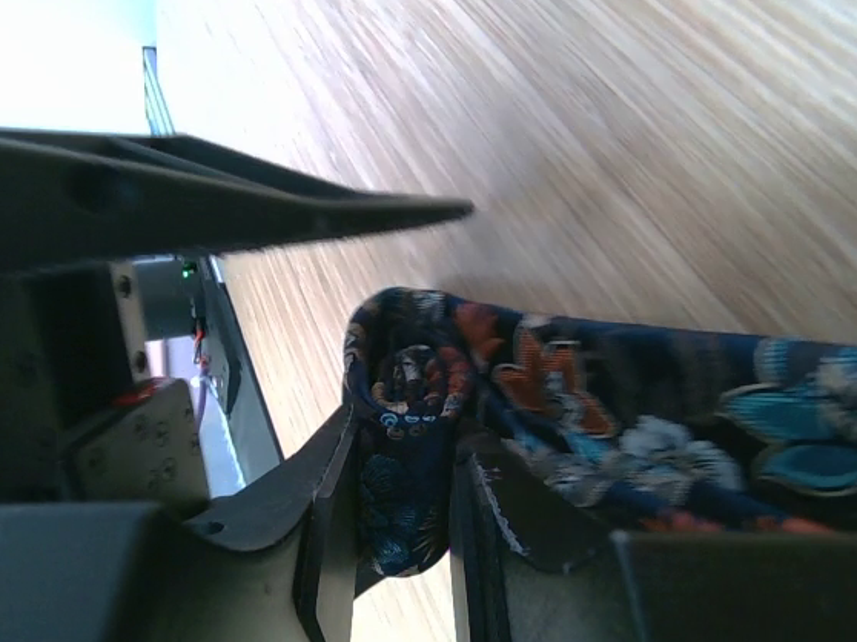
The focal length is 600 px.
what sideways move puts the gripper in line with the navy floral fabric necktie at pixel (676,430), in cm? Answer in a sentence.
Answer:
Relative to the jaws, the side-to-side position of the navy floral fabric necktie at pixel (676,430) is 4.5 cm right.
